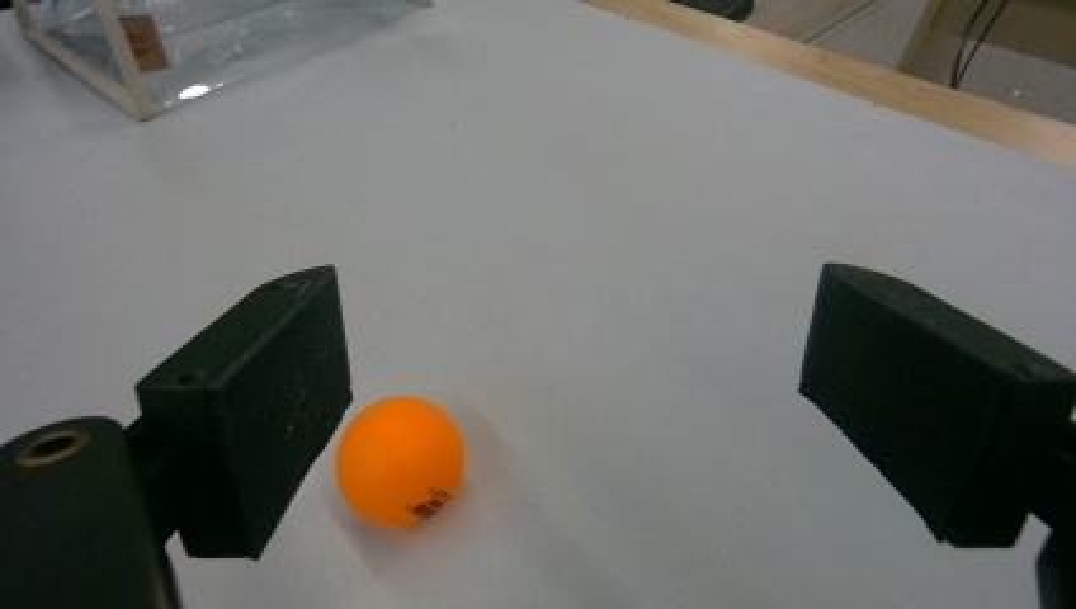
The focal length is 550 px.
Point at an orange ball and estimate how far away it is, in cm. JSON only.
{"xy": [402, 450], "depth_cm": 16.4}
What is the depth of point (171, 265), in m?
0.265
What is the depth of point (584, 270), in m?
0.256
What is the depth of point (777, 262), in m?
0.254
